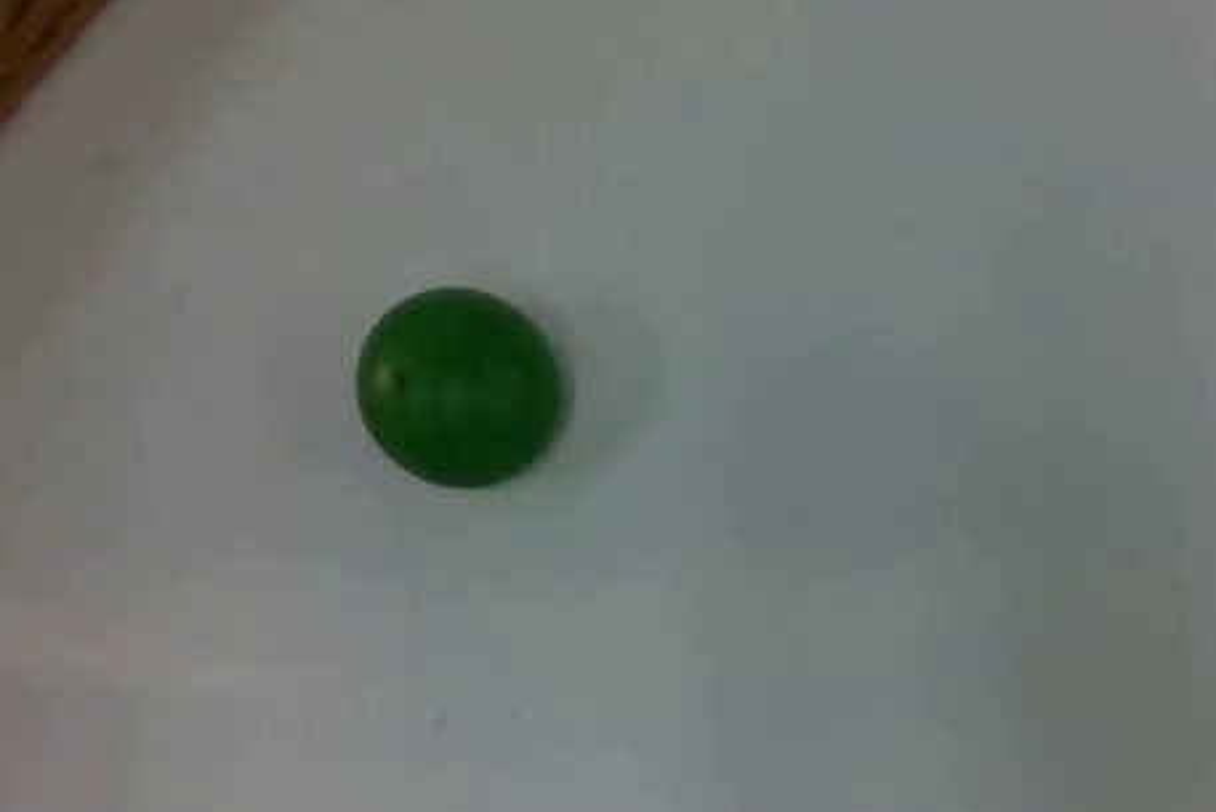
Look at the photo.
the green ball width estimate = 43 mm
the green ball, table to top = 38 mm
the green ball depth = 351 mm
